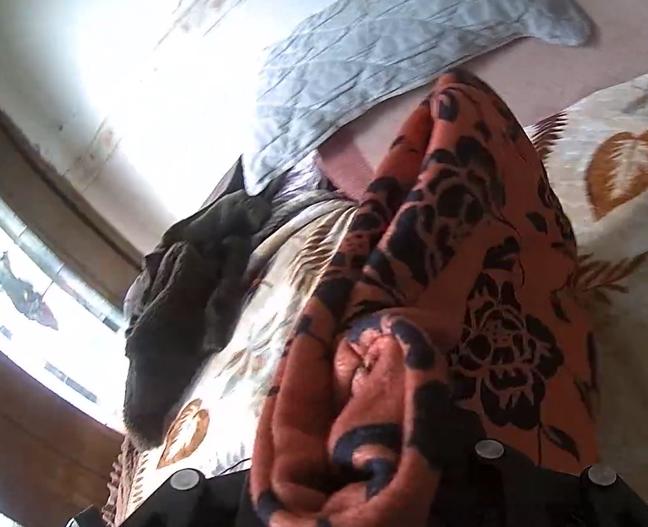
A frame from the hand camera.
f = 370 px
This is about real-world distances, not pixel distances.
Input: How far from the spot at column 264, row 83 is the spot at column 115, row 346? Tell me briefly.
Output: About 920 mm apart.
Input: Based on this photo, what's the distance between the spot at column 585, row 182 and the spot at column 281, row 237? Tell me briefly.
Output: 508 mm
Input: For this image, is the spot at column 115, row 346 less than 510 mm away from the camera?
Output: no
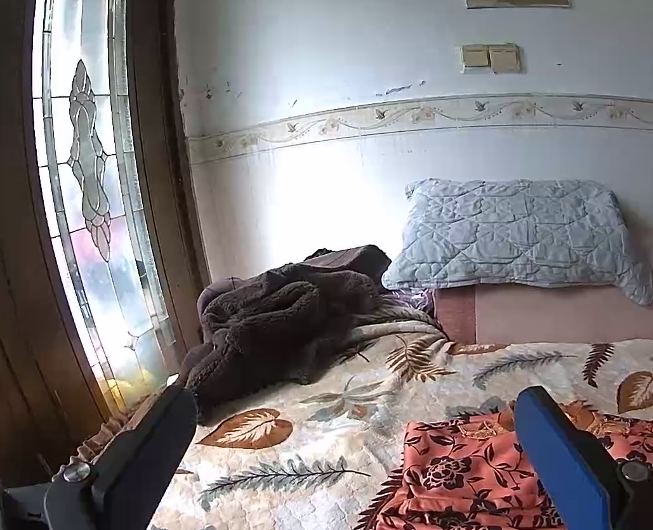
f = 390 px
Input: How far from the spot at column 130, row 0 is the spot at column 641, row 260? Tell me briefly.
Output: About 1651 mm apart.
Input: Based on this photo, what's the distance between the spot at column 539, row 145 and the spot at column 166, row 183? Tell me briefly.
Output: 1170 mm
Input: For this image, is the spot at column 641, row 260 less than 470 mm away from the camera?
Output: no
